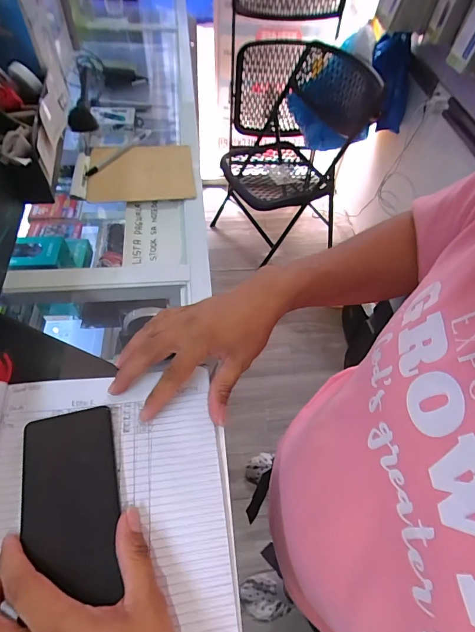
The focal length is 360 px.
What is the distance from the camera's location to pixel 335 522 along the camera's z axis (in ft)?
0.903

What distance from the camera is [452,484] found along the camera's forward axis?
18.5cm

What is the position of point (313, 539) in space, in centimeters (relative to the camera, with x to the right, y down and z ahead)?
(6.5, 19.0, 30.1)

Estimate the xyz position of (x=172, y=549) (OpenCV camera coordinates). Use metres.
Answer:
(-0.051, 0.186, 0.282)

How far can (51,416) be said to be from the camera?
1.083 feet

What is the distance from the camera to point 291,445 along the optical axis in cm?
38.7

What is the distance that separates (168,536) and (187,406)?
109 mm

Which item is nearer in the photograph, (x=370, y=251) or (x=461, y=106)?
(x=370, y=251)

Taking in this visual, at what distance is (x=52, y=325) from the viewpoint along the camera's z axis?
819mm

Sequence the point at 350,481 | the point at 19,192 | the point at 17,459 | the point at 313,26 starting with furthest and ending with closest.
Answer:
1. the point at 313,26
2. the point at 19,192
3. the point at 17,459
4. the point at 350,481

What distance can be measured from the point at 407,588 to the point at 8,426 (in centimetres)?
32.8

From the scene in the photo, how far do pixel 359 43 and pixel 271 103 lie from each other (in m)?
0.433

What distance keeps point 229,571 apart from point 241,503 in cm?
110.2

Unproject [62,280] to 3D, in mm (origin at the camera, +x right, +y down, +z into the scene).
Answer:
(-209, -42, 423)

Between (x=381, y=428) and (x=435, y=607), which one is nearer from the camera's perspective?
(x=435, y=607)

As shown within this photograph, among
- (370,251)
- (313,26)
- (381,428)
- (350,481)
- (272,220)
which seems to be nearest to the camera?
(381,428)

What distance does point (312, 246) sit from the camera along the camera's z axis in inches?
78.76

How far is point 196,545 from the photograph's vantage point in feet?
0.934

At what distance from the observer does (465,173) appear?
143.0cm

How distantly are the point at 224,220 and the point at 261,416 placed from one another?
43.07 inches

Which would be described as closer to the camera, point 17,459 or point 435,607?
point 435,607

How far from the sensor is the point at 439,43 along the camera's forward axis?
1.135 m

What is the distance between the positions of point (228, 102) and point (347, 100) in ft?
1.884
